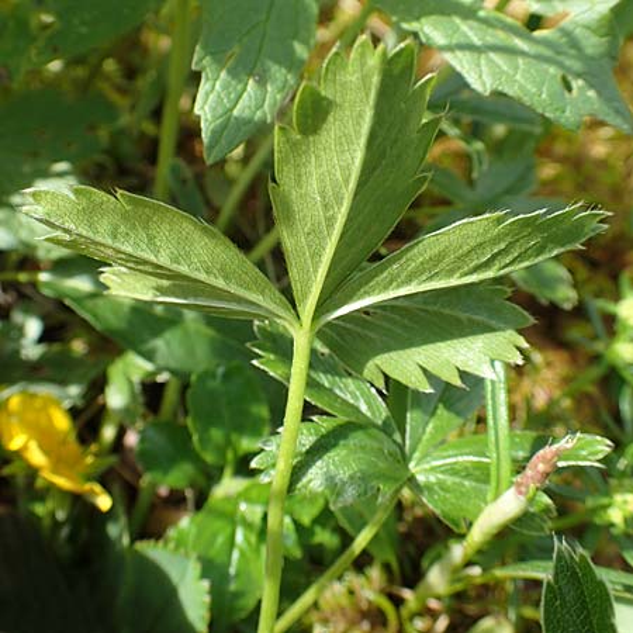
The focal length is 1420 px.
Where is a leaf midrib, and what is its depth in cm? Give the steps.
Location: (346, 204)
Endpoints: (307, 322), (383, 49)
Size in pixels = √((383 - 307)² + (322 - 49)²) = 283 px
Real size ≈ 2.4 cm
Depth = focal length × real size / size in pixels = 1420 × 2.4 / 283 = 12.0 cm
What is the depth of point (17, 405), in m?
0.160
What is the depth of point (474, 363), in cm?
12.7
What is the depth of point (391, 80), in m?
0.112
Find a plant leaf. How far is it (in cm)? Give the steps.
Location: (466, 255)
Endpoints: (322, 305), (601, 213)
Size in pixels = √((601 - 322)² + (305 - 213)²) = 294 px
Real size ≈ 2.5 cm
Depth = focal length × real size / size in pixels = 1420 × 2.5 / 294 = 12.1 cm
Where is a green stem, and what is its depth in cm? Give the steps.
Location: (498, 432)
Endpoints: (497, 360), (498, 495)
Size in pixels = √((498 - 497)² + (495 - 360)²) = 135 px
Real size ≈ 1.2 cm
Depth = focal length × real size / size in pixels = 1420 × 1.2 / 135 = 12.6 cm
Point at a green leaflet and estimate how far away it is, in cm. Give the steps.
Location: (349, 166)
Endpoints: (301, 315), (386, 54)
Size in pixels = √((386 - 301)² + (315 - 54)²) = 274 px
Real size ≈ 2.2 cm
Depth = focal length × real size / size in pixels = 1420 × 2.2 / 274 = 11.4 cm
